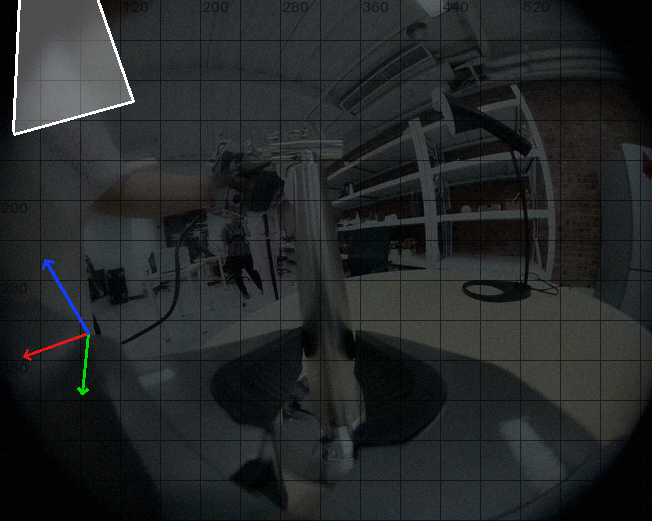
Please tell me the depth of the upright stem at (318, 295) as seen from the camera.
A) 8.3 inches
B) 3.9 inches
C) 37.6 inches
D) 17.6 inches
B
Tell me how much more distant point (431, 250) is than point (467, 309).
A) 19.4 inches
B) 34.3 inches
B
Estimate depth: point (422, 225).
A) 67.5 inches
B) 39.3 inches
A
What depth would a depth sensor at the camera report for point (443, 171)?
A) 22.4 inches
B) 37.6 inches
B
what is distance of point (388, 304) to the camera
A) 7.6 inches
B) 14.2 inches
B
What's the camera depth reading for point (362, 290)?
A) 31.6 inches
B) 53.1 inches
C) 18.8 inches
C
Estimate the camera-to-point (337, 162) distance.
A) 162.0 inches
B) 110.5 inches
B
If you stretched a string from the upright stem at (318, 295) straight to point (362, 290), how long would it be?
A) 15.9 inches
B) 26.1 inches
A
